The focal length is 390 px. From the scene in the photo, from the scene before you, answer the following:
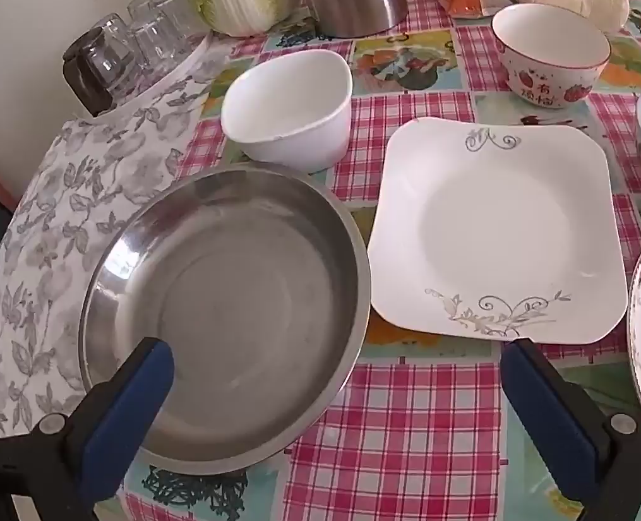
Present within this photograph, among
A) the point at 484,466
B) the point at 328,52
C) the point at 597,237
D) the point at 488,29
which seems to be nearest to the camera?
the point at 484,466

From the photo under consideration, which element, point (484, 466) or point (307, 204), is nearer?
point (484, 466)

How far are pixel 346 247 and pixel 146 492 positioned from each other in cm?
22.4

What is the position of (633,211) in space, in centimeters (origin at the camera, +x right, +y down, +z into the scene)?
(23.8, -3.2, 22.3)

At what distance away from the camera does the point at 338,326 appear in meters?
0.25

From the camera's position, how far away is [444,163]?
0.901ft

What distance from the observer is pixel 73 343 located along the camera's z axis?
1.013 ft

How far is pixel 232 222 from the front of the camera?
0.32 metres

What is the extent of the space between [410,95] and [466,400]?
0.27 meters

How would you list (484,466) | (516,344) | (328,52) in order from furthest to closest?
(328,52), (484,466), (516,344)

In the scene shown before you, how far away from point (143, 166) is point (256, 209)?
7.06 inches

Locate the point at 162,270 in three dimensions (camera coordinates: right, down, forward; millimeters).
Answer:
(-135, 10, 314)

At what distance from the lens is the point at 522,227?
24.0cm

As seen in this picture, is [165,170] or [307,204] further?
[165,170]

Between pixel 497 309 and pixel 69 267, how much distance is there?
406mm

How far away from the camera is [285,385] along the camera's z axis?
242 mm

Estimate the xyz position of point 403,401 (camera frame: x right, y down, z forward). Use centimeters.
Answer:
(4.9, 8.5, 21.7)

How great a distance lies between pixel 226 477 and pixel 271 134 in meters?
0.29

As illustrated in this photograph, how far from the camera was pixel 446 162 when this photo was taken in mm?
275

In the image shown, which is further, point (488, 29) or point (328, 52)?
point (488, 29)

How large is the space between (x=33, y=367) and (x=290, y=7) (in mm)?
541

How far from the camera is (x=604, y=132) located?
25.9 cm

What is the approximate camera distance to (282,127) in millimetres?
353
